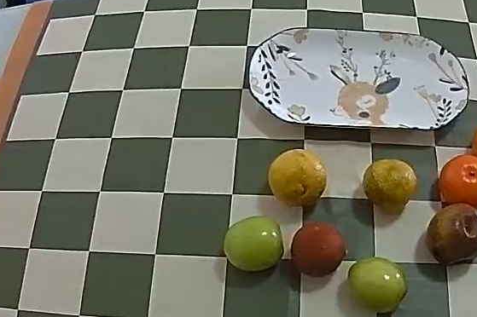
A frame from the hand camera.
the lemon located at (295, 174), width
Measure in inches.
2.4 inches
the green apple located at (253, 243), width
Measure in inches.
2.3 inches
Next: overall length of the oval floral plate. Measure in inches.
10.9 inches
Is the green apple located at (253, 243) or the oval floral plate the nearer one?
The green apple
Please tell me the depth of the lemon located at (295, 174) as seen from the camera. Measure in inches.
21.2 inches
